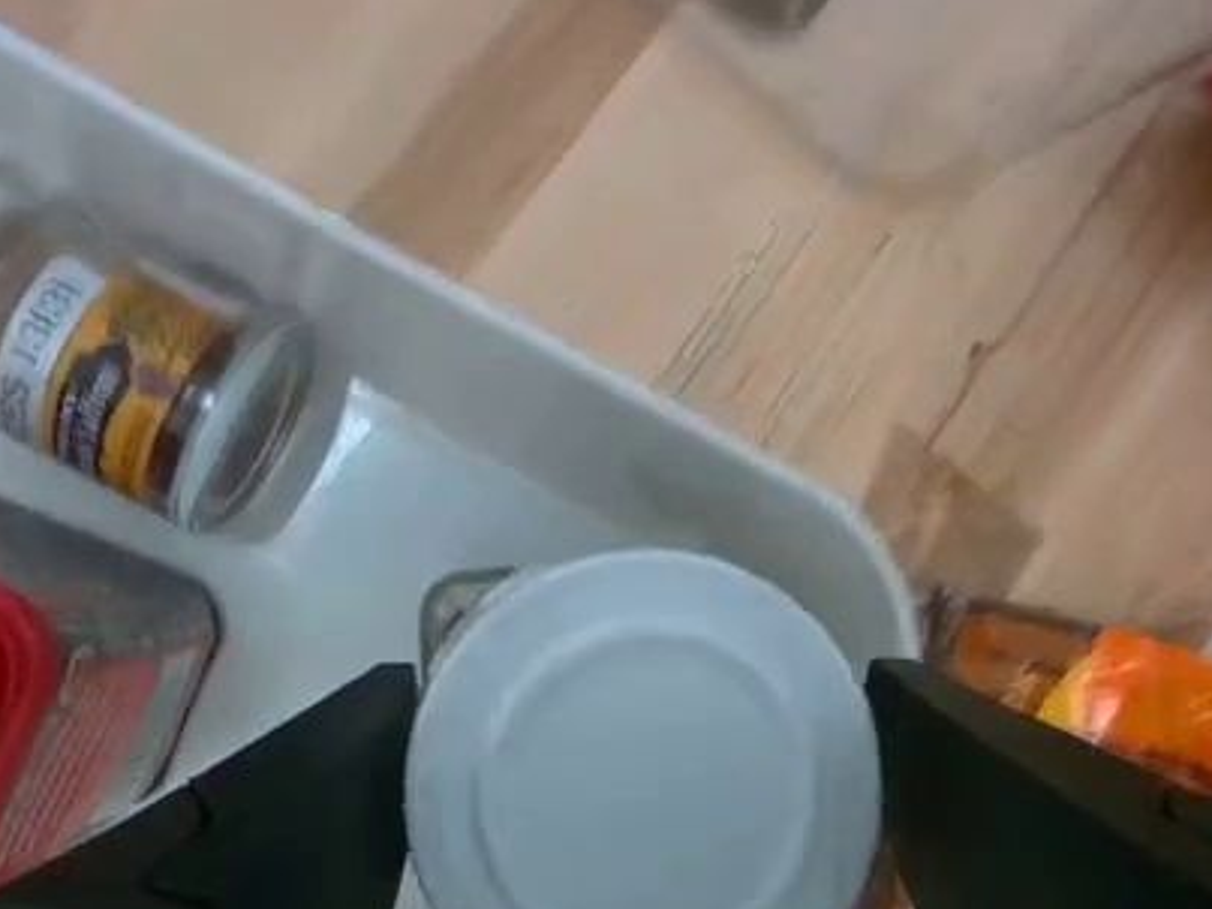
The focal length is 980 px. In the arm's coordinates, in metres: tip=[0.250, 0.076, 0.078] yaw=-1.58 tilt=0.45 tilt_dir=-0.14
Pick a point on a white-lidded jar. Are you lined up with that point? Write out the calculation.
White-lidded jar: at (639, 769)
Spot straight below the gripper: (659, 706)
Offset right in the image ≈ -0.005 m
Offset up in the image ≈ -0.004 m
Image right, in the arm's axes = (cos(yaw), sin(yaw)) = (cos(-1.58), sin(-1.58)) = (-0.009, -1.000)
Image up, in the arm's axes = (-sin(yaw), cos(yaw)) = (1.000, -0.009)
Move = offset right × image right + offset up × image up = -0.005 × (-0.009, -1.000) + (-0.004) × (1.000, -0.009) = (-0.004, 0.005) m
Goal = tip + move = (0.250, 0.076) + (-0.004, 0.005) = (0.246, 0.081) m
Length of the move = √((-0.004)² + 0.005²) = 0.006 m
Lined up (within 0.02 m)? 0.006 < 0.02, so yes
